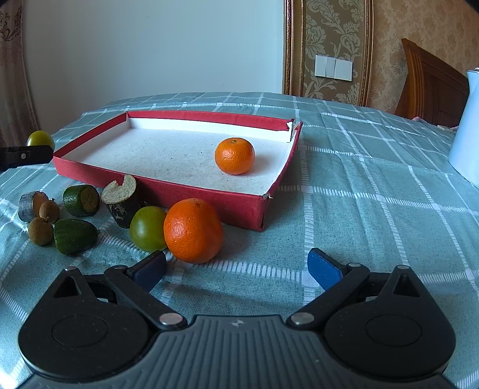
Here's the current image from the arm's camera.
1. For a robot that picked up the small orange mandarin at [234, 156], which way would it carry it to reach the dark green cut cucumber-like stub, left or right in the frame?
left
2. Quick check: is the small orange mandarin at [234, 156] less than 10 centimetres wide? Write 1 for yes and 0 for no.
1
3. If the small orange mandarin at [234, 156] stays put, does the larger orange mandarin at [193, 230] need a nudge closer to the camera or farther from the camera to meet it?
farther
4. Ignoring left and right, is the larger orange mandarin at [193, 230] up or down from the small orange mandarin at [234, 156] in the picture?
down
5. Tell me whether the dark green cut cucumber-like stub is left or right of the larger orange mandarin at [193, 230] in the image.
left
